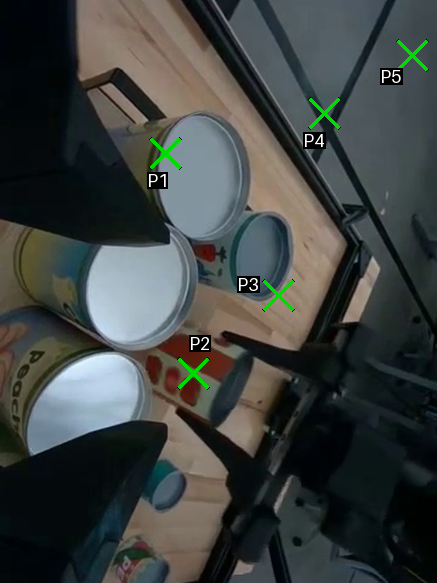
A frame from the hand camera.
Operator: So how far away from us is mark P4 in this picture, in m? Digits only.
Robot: 2.235
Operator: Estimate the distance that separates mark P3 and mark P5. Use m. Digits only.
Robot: 2.966
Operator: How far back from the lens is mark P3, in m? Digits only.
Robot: 0.705
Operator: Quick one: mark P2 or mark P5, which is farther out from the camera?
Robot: mark P5
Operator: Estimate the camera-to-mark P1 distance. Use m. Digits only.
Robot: 0.187
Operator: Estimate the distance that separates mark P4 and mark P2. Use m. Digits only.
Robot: 2.307
